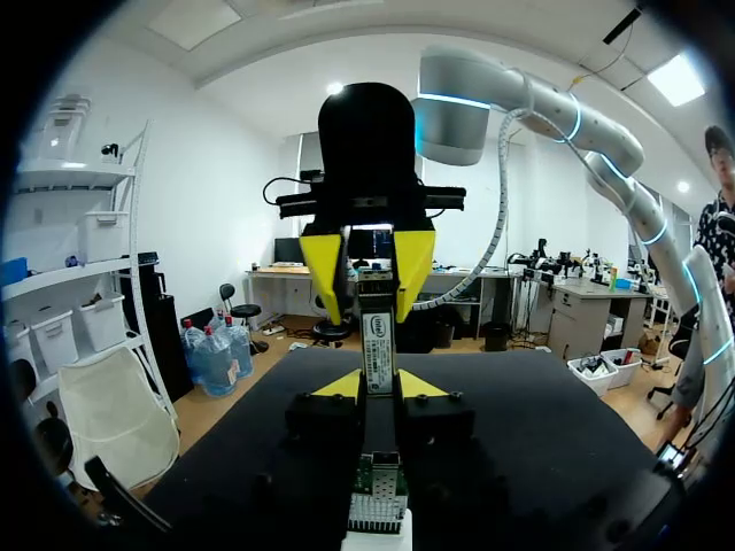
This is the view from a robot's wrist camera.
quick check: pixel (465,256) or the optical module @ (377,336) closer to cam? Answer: optical module @ (377,336)
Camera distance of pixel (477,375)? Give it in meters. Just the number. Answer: 0.450
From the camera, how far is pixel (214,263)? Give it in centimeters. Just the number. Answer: 200.0
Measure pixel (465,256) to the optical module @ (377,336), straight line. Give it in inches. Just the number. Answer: 111.9
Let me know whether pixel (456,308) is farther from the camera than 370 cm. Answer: no
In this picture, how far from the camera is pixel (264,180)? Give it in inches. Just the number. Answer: 105.4
